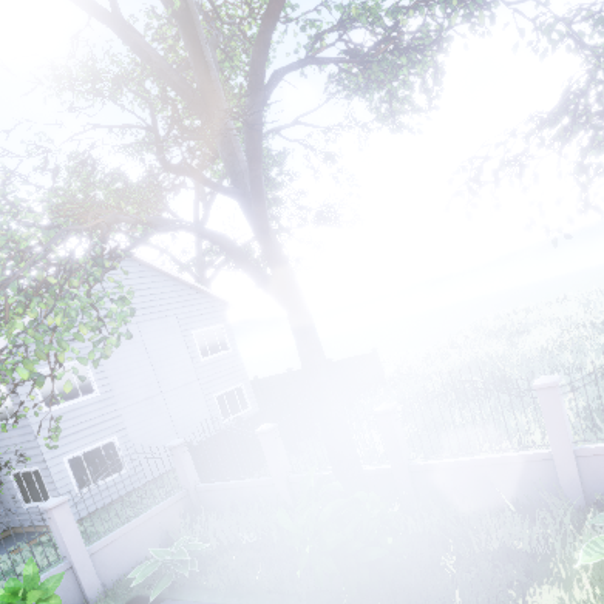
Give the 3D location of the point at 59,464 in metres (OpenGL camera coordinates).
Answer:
(-7.90, -5.50, -17.15)

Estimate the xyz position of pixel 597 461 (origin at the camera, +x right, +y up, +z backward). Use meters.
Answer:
(5.13, -2.76, -7.66)

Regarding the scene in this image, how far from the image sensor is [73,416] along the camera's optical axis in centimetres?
1800

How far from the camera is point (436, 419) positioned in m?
14.9

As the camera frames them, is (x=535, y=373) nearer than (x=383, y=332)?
Yes

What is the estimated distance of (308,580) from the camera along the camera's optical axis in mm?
8810

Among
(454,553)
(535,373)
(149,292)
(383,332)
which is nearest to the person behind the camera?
(454,553)

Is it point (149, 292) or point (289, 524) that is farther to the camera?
point (149, 292)

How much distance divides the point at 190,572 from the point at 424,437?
692 centimetres

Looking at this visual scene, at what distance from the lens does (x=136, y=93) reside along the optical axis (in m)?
7.87

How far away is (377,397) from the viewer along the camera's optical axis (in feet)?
65.3

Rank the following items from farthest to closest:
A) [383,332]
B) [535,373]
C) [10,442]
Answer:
[383,332] > [10,442] > [535,373]

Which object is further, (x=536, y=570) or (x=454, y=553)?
(x=454, y=553)

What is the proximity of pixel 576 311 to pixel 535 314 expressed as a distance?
12.1 feet

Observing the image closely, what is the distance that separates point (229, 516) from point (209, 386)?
10.5 metres

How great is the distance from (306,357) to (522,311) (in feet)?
103

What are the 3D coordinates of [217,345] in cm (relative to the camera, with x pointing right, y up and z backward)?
(-385, -221, -2412)

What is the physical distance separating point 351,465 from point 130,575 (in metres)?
5.62

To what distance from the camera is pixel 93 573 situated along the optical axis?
11.0 metres

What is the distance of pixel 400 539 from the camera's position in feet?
27.3

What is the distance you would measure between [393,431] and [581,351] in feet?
42.1

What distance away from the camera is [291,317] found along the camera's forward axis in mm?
9991

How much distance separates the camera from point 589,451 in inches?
303
